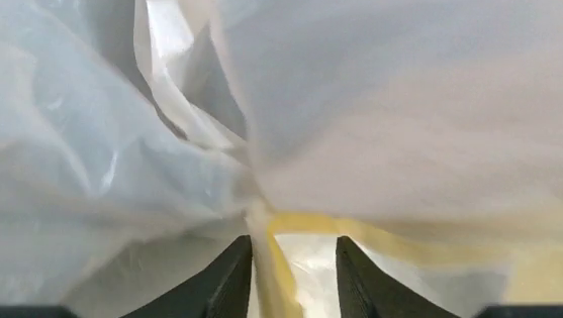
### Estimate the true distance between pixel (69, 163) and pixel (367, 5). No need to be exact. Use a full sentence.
Between pixel (69, 163) and pixel (367, 5), the distance is 11 centimeters.

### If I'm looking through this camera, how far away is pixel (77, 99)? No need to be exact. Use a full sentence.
Seen from the camera, pixel (77, 99) lies at a depth of 14 centimeters.

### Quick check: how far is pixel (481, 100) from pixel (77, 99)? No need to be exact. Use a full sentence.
The real-world distance between pixel (481, 100) and pixel (77, 99) is approximately 14 centimeters.

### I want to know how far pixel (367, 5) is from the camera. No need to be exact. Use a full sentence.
The estimated depth of pixel (367, 5) from the camera is 15 centimeters.

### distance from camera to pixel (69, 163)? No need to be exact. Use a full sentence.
Along the camera's viewing axis, pixel (69, 163) is 13 centimeters out.

